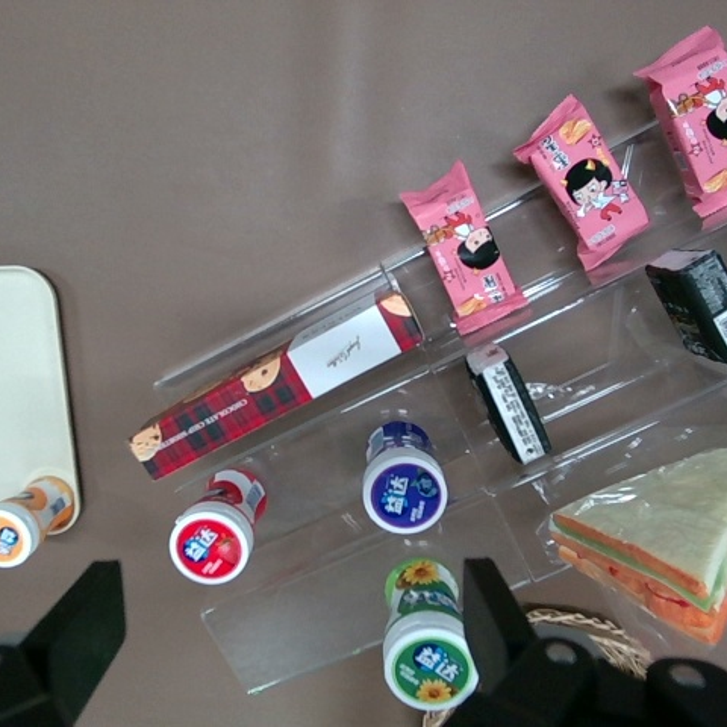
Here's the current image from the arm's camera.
> distance left right from fingers to the wrapped sandwich at 676,527? Measure in cm.
19.8 to the right
> Is the wrapped sandwich at 676,527 beyond where the jaws end up after a 10 cm advance along their pointing direction? True or false?
True.
